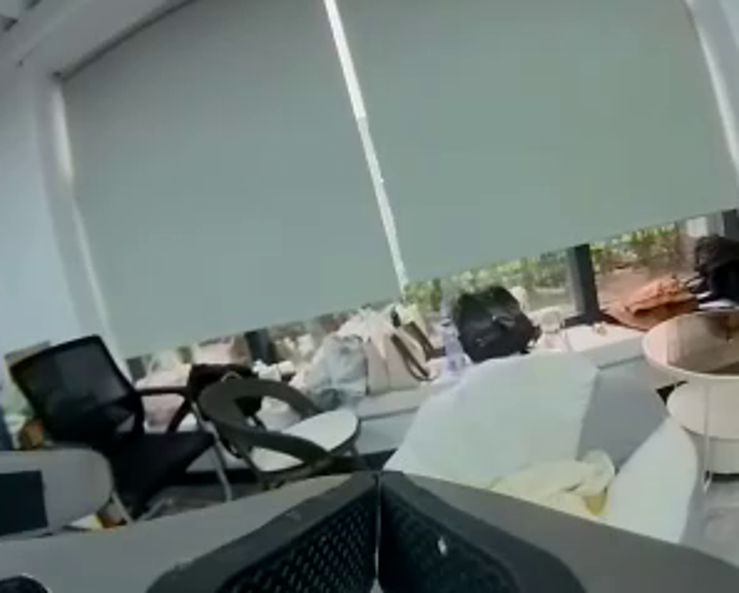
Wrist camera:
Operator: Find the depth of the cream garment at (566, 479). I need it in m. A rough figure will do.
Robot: 0.9 m
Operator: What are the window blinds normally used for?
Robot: They are used to block sunlight and give privacy.
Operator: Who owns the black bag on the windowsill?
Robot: The photo can't tell me that.
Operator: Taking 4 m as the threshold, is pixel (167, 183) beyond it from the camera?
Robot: no
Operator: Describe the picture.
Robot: A tilted view of a room with large, mostly lowered blinds, bags and other items along the windowsill, chairs on the left, a white seat with a pale cloth on it, and a round table on the right.
